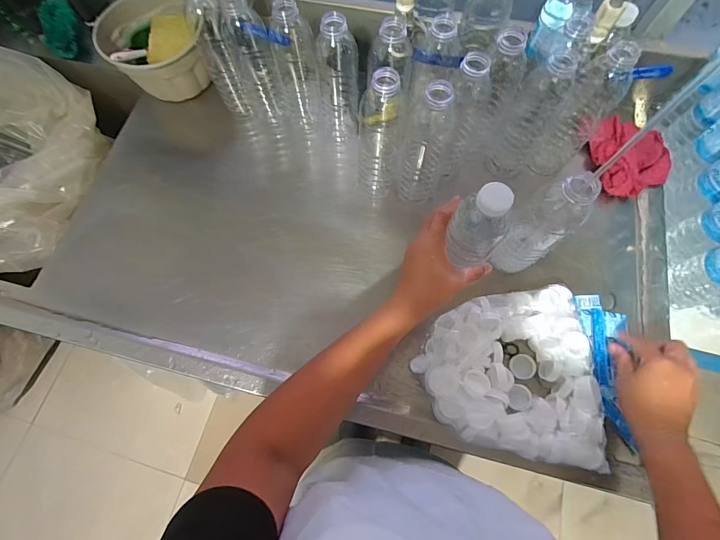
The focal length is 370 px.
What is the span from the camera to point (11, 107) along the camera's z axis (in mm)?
663

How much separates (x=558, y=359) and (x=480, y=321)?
105mm

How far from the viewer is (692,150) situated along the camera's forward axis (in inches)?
21.55

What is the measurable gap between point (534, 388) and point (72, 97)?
929 millimetres

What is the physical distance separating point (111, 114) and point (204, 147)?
0.891ft

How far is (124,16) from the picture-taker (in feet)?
1.96

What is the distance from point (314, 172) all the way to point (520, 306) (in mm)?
441

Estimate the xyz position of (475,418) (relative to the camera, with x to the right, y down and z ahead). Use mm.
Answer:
(134, 173, 437)

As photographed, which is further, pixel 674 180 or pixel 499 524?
pixel 674 180

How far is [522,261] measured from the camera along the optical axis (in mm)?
504

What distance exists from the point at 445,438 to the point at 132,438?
1.56m

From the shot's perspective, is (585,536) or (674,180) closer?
(674,180)

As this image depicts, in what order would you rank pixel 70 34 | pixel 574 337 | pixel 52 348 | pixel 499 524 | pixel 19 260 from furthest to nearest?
pixel 52 348
pixel 70 34
pixel 19 260
pixel 574 337
pixel 499 524

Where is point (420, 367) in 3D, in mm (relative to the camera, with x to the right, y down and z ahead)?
(78, 127, 484)

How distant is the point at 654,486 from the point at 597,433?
2.55 inches

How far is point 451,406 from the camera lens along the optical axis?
44.5cm

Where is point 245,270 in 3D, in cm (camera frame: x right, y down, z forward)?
(-17.2, 0.0, 54.2)

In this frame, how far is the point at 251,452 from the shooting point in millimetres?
324

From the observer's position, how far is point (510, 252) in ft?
1.62

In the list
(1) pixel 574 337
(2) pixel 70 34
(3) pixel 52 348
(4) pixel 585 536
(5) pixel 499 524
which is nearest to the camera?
(5) pixel 499 524

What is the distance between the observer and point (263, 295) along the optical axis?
52.6cm

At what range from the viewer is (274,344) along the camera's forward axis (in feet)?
1.67

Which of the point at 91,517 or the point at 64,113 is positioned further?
the point at 91,517
